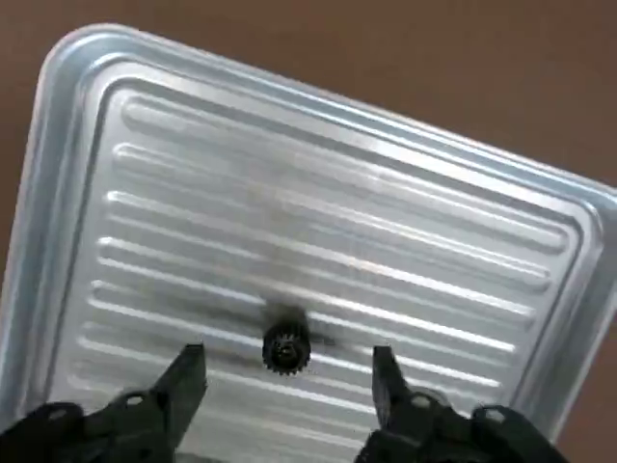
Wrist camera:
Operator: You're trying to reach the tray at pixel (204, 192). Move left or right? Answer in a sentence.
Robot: To center on the tray at pixel (204, 192), the arm must translate left.
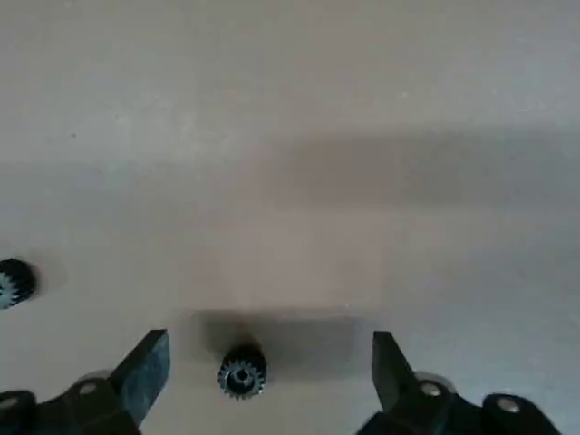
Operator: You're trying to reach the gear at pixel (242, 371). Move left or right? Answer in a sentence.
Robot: To center on the gear at pixel (242, 371), the arm must translate left.
